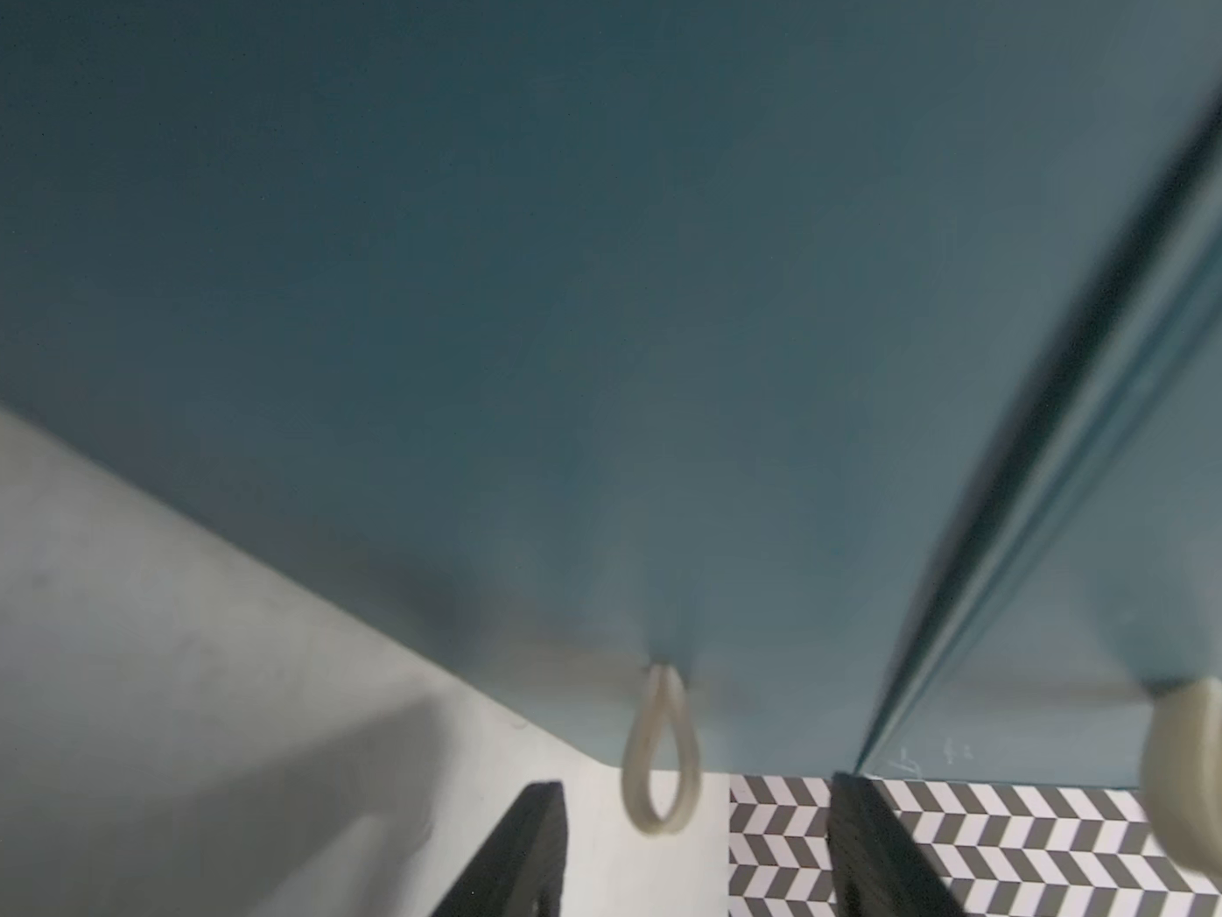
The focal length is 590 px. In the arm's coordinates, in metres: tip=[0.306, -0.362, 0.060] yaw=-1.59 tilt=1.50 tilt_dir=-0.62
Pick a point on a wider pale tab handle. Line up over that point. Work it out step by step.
Wider pale tab handle: at (1211, 790)
Spot straight below the gripper: (642, 767)
Offset right in the picture ≈ -0.008 m, ignoring height (the point only appears right of the landing spot because of the viewpoint)
Offset up in the picture ≈ -0.003 m
Picture right, in the arm's axes = (cos(yaw), sin(yaw)) = (cos(-1.59), sin(-1.59)) = (-0.019, -1.000)
Picture up, in the arm's axes = (-sin(yaw), cos(yaw)) = (1.000, -0.019)
Move = offset right × picture right + offset up × picture up = -0.008 × (-0.019, -1.000) + (-0.003) × (1.000, -0.019) = (-0.003, 0.008) m
New position = tip + move = (0.306, -0.362) + (-0.003, 0.008) = (0.303, -0.354) m
Length of the move = √((-0.003)² + 0.008²) = 0.009 m
Lined up already (within 0.02 m)? 0.009 < 0.02, so yes
